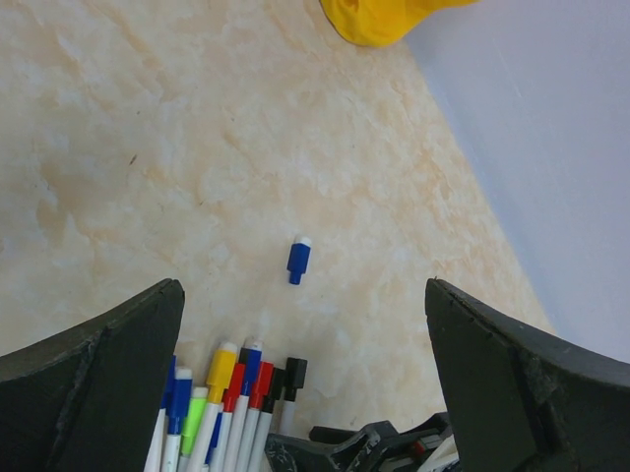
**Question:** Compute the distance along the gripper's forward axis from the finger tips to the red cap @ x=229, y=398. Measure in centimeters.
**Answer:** 2.3

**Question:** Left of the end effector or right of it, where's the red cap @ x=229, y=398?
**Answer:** left

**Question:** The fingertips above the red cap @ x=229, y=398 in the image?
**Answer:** Yes

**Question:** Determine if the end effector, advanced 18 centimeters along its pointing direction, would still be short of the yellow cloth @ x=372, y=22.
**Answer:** Yes

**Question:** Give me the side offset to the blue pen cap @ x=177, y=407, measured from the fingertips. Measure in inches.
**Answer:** 3.1 to the left

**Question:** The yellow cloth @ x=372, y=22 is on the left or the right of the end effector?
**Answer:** right

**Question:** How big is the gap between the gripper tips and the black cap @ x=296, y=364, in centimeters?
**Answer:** 20.2

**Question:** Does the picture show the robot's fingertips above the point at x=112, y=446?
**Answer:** Yes

